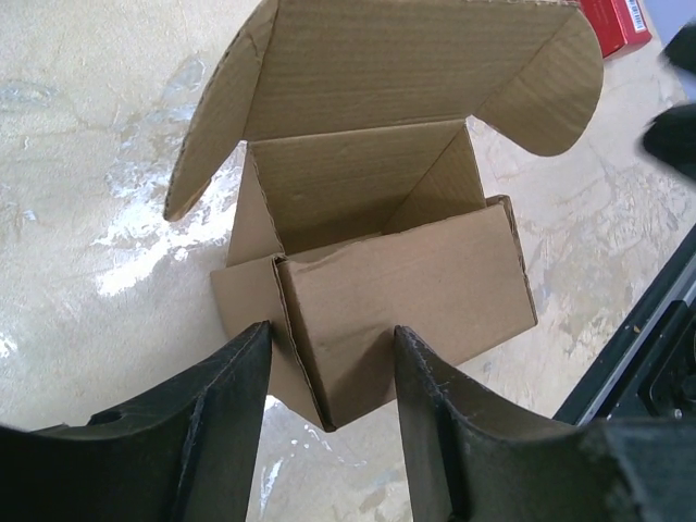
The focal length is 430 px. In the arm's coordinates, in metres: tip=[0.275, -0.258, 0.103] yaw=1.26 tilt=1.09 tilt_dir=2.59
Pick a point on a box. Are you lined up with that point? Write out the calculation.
Box: at (383, 241)
Going straight down, the gripper lands at: (331, 334)
Offset right in the image ≈ 0.014 m
Offset up in the image ≈ 0.032 m
Image right, in the arm's axes = (cos(yaw), sin(yaw)) = (cos(1.26), sin(1.26)) = (0.306, 0.952)
Image up, in the arm's axes = (-sin(yaw), cos(yaw)) = (-0.952, 0.306)
Move = offset right × image right + offset up × image up = 0.014 × (0.306, 0.952) + 0.032 × (-0.952, 0.306) = (-0.026, 0.023) m
Target = tip + move = (0.275, -0.258) + (-0.026, 0.023) = (0.249, -0.235) m
Distance to move = √((-0.026)² + 0.023²) = 0.035 m
Lined up (within 0.02 m)? 0.035 ≥ 0.02, so no
